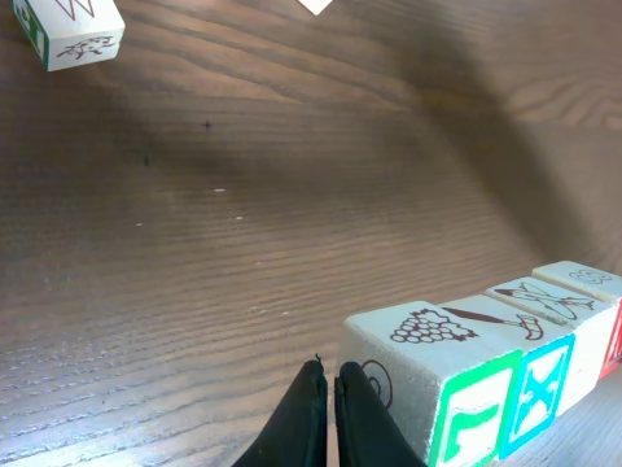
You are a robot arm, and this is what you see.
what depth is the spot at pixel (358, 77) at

0.293 meters

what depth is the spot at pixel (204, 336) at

0.212 meters

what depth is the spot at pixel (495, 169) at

0.373 meters

